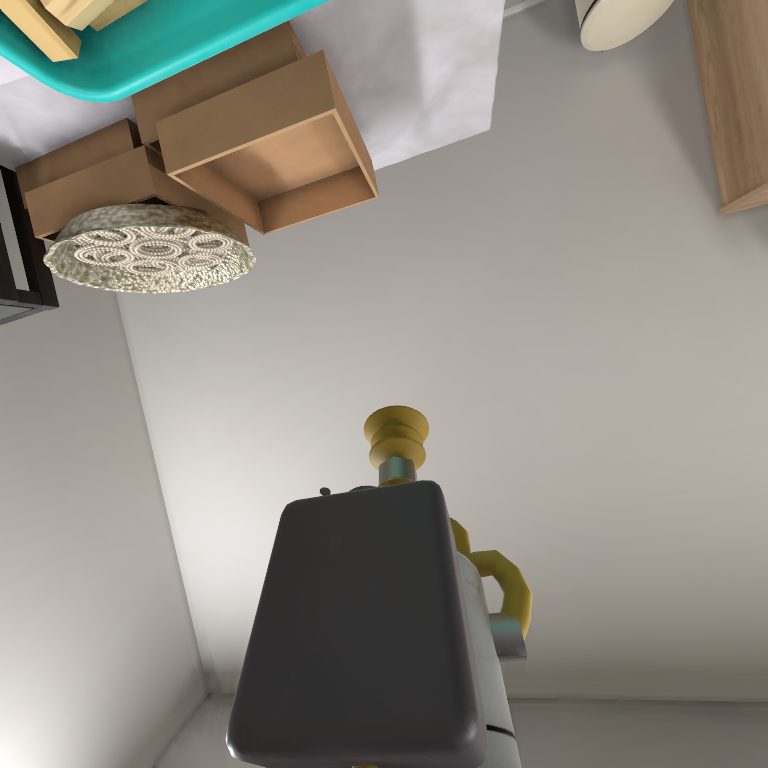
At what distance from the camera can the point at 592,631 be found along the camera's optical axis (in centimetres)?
131.5

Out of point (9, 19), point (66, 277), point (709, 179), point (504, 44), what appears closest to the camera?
point (9, 19)

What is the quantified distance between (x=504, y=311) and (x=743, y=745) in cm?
157.6

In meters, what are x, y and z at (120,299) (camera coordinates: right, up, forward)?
(-1.259, 0.404, 1.674)

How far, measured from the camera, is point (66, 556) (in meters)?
1.285

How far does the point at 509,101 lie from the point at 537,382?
1001 millimetres

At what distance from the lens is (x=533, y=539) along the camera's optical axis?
52.61 inches

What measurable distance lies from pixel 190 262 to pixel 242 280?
848 mm

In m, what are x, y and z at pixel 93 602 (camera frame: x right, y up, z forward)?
(-1.110, -0.835, 1.339)

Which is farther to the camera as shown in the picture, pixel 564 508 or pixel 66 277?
pixel 564 508

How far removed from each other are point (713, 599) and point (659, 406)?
27.53 inches

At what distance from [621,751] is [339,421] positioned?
146.5cm

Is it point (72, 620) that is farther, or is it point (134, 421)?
point (134, 421)

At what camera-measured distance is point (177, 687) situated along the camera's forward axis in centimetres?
159.2

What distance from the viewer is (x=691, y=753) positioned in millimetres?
1109

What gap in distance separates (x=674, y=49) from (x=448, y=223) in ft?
2.798

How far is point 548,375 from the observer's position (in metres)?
1.279

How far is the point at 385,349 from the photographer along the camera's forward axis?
140.6cm

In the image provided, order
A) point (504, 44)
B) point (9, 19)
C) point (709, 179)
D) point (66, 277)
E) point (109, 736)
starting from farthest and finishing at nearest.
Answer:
point (109, 736) > point (504, 44) > point (709, 179) > point (66, 277) > point (9, 19)

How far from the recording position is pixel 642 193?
117.0cm

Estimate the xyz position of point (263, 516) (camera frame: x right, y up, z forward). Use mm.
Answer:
(-548, -603, 1593)

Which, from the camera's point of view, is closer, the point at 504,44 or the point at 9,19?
the point at 9,19

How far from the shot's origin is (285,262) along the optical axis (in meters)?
1.472
